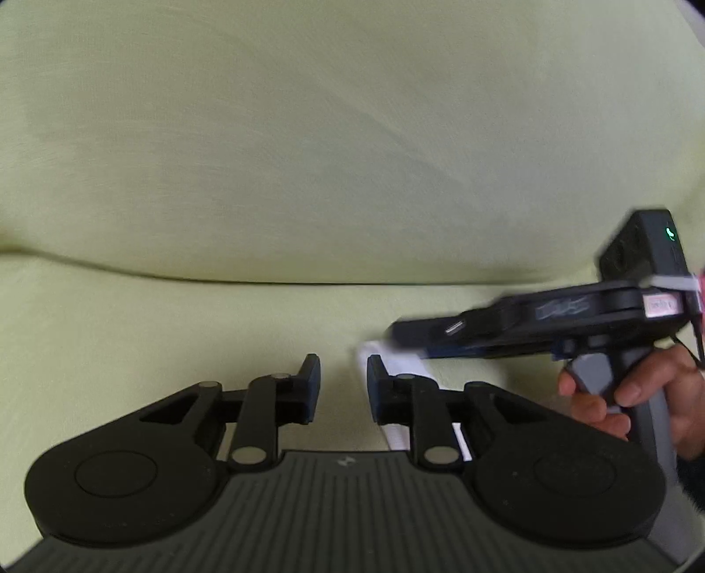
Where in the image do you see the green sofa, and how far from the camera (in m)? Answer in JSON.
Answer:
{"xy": [309, 154], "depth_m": 0.174}

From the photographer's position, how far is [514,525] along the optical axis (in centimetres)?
3.9

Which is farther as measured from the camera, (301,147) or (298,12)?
(301,147)

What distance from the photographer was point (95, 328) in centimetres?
18.3

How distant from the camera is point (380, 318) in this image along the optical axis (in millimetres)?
252

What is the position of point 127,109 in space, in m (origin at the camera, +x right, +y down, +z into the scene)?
(-0.117, -0.093, 0.128)

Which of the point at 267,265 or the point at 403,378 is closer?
the point at 403,378

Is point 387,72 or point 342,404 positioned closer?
point 387,72

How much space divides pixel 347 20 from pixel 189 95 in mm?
87

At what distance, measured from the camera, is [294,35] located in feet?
0.402

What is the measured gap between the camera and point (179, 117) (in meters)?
0.140

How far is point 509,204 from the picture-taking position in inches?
9.07

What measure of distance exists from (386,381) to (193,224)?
6.17 inches

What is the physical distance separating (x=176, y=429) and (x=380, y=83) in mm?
173

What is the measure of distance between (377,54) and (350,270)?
0.157 metres

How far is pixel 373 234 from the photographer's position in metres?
0.229

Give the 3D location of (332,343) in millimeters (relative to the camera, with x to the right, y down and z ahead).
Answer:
(-11, 41, 228)

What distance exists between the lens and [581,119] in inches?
6.99
